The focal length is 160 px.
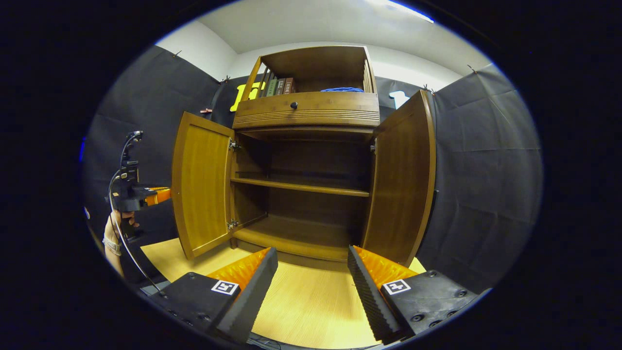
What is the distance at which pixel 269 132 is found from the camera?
1.834 feet

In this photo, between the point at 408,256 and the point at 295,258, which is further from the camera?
the point at 295,258

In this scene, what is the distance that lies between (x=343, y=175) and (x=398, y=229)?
59.7 cm

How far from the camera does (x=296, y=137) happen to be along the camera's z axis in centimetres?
65.3

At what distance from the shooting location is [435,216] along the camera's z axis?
2.730 ft

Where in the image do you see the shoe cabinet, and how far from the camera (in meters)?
(311,116), 0.475 meters

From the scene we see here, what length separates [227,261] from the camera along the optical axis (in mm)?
510

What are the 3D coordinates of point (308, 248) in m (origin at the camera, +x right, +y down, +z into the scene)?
(-0.012, 0.328, 0.592)

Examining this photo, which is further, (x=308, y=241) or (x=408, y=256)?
(x=308, y=241)

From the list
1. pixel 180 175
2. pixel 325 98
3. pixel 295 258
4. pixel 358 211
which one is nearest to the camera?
pixel 180 175

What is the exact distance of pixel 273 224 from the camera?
801 millimetres

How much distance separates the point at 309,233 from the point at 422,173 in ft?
2.190

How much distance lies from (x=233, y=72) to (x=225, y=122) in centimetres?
70.8

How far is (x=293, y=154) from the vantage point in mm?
868

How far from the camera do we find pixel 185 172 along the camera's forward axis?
0.359 m

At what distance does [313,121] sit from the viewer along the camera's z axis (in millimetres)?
472

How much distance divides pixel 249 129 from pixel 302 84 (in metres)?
0.629

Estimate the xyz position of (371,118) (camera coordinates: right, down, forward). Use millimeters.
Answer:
(188, -213, 429)
